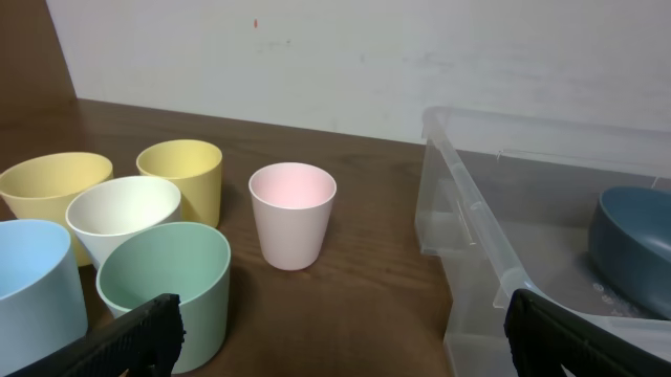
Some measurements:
The estimated depth of the white cup at (131,203) from the camera is 29.1 cm.
A gripper closing on the pink cup at (291,187) needs an opening of about 6.6 cm.
From one end to the other, the pink cup at (291,187) is roughly 10.1 cm.
Comparing the green cup at (171,260) with the yellow cup at (43,182), the nearer to the camera is the green cup.
The estimated depth of the pink cup at (291,187) from the camera is 34.2 cm.
